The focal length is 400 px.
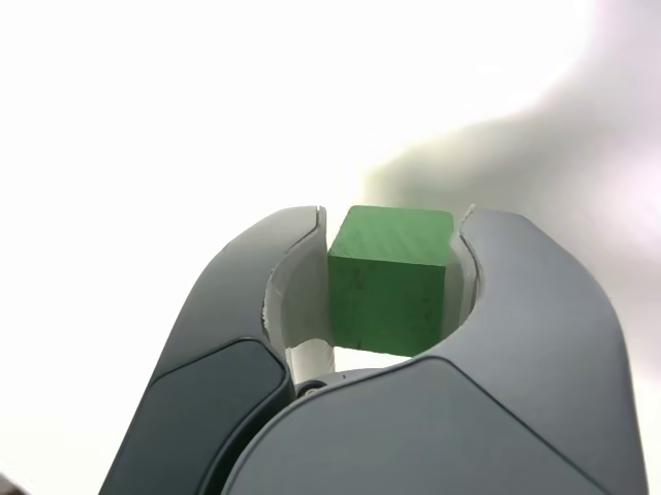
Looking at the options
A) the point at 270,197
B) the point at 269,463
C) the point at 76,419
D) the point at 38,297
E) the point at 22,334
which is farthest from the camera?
the point at 76,419

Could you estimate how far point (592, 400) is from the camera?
56 mm

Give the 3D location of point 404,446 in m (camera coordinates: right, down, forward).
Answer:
(0.010, 0.026, 0.053)

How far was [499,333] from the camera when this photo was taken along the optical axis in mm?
67

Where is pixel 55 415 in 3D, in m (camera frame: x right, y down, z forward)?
(-0.260, 0.160, 0.381)

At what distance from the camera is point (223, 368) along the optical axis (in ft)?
0.231

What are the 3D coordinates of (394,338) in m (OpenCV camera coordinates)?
(0.020, 0.027, 0.120)

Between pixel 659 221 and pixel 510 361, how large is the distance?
5.25 inches

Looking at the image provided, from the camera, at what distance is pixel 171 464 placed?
0.058m

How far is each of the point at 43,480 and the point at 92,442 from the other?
0.125 m

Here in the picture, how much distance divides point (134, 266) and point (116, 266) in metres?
0.015

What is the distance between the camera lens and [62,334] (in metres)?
0.321

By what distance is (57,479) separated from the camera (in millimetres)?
439

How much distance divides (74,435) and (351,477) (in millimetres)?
449

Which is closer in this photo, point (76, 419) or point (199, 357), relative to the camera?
point (199, 357)

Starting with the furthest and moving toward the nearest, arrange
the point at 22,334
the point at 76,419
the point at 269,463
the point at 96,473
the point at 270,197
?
the point at 96,473
the point at 76,419
the point at 22,334
the point at 270,197
the point at 269,463

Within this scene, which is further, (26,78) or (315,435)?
(26,78)

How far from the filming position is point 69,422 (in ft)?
1.248

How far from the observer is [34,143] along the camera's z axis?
0.236m

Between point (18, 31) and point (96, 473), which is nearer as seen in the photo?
point (18, 31)

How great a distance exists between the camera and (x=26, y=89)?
0.220 meters

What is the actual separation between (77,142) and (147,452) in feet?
0.723
